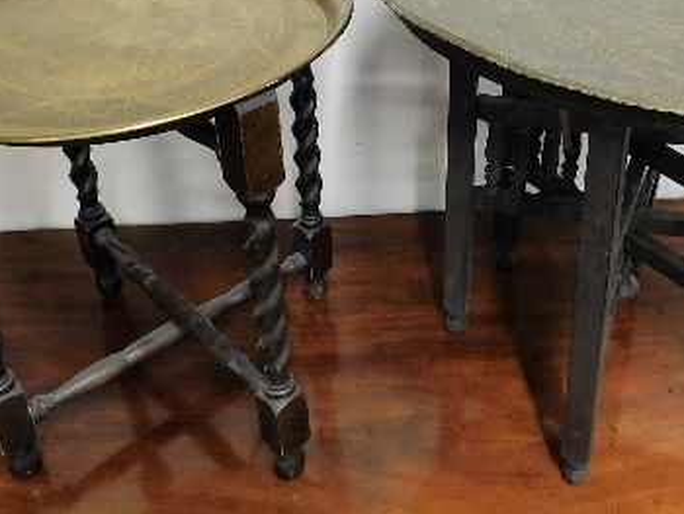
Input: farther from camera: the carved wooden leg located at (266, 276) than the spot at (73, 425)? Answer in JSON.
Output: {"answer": false}
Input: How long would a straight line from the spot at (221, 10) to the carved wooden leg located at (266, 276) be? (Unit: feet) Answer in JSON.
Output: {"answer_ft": 1}
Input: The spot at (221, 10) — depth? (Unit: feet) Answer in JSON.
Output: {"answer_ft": 5}
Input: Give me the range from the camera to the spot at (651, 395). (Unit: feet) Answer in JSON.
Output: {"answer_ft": 5}
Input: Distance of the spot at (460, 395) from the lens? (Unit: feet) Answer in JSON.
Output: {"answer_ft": 5}
